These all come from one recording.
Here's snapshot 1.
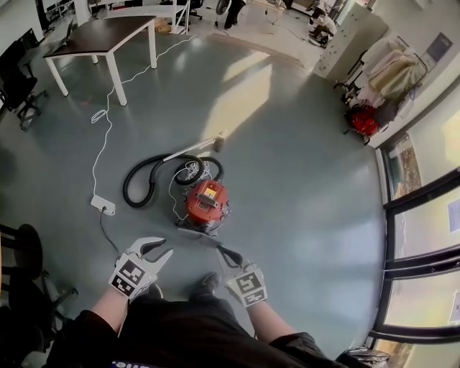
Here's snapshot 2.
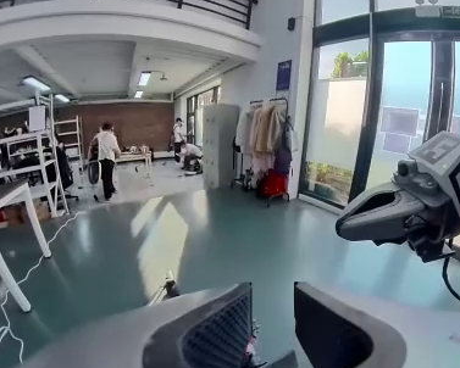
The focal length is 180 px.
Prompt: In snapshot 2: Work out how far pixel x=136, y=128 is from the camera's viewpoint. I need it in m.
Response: 6.60 m from the camera.

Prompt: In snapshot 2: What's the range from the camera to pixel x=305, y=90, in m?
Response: About 2.38 m from the camera.

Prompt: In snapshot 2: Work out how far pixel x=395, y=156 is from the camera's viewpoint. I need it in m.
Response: Pixel x=395, y=156 sits about 1.53 m away.

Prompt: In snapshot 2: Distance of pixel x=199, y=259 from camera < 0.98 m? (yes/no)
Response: No

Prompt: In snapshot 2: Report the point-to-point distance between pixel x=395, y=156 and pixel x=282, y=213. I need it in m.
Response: Estimated: 1.57 m.

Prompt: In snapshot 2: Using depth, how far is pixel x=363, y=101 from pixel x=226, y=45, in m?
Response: About 2.21 m.

